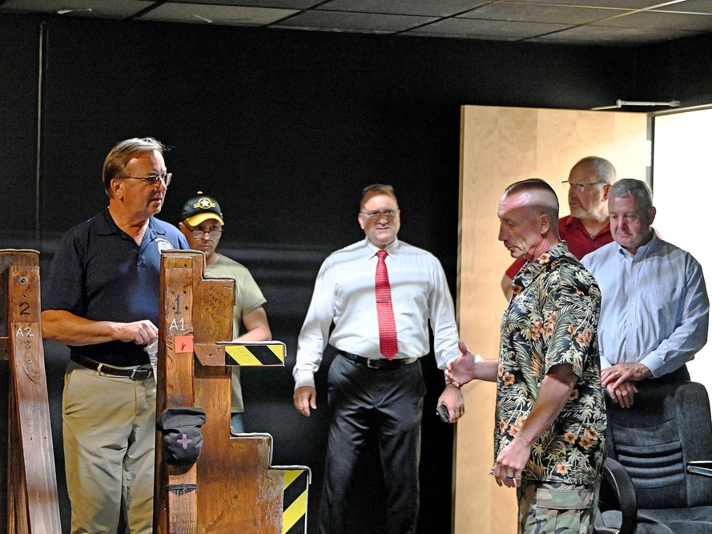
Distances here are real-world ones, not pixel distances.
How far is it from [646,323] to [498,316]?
779 millimetres

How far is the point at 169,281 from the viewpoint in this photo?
9.16 feet

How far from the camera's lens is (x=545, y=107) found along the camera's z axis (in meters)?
5.64

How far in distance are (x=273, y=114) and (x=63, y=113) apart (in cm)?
104

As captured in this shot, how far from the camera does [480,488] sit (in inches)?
210

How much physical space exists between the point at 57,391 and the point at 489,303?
7.36 ft

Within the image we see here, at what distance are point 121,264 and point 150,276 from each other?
0.12m

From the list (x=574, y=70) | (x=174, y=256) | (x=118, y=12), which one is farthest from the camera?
(x=574, y=70)

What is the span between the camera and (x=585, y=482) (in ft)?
10.1

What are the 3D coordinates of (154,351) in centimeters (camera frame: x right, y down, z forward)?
(-66, 28, 332)

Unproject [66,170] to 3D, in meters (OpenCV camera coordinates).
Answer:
(-1.41, -0.47, 4.90)

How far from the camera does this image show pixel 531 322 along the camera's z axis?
315 cm

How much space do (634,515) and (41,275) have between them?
297 cm

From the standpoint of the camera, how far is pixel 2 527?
3.10 m

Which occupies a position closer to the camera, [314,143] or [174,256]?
[174,256]

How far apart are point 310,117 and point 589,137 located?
151cm

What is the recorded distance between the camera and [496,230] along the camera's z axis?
5329 mm

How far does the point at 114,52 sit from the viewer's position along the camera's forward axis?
16.3 feet

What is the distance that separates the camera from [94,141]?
4.94m

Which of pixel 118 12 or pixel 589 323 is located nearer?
pixel 589 323

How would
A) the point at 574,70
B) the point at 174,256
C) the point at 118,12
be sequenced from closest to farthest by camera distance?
the point at 174,256, the point at 118,12, the point at 574,70

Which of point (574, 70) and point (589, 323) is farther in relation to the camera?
point (574, 70)

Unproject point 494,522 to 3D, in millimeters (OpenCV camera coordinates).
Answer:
(741, 1366, 5392)
